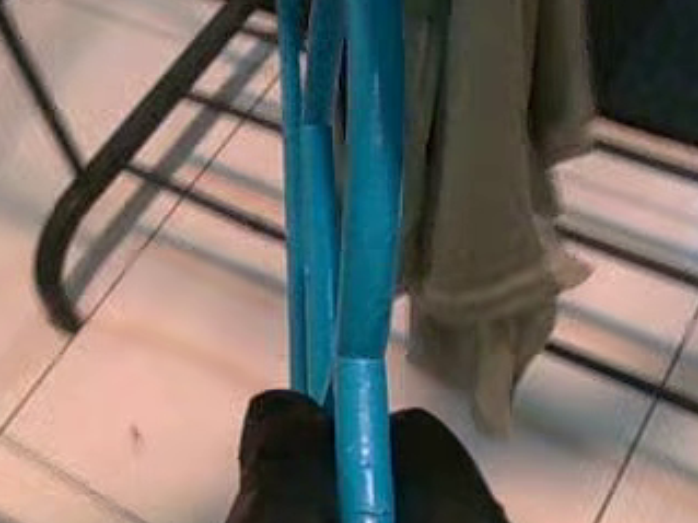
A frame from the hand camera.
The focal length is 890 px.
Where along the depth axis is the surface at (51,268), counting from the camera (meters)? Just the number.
0.834
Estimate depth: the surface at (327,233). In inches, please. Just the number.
4.6
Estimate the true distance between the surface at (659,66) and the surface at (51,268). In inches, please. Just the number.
25.9
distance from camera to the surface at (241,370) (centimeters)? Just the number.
85.5
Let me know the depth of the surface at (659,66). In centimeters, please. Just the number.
97.2
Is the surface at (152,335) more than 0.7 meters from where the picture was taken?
Yes.
